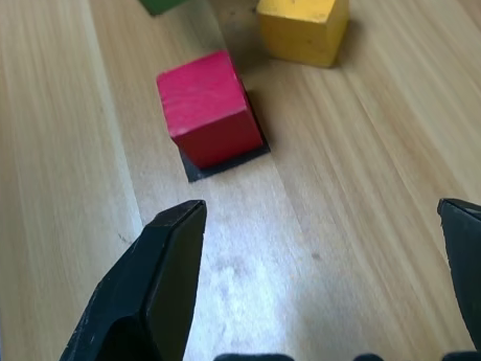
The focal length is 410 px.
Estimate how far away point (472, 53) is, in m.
0.232
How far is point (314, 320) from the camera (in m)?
0.195
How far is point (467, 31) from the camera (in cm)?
23.8
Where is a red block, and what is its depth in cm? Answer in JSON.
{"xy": [212, 126], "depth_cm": 20.1}
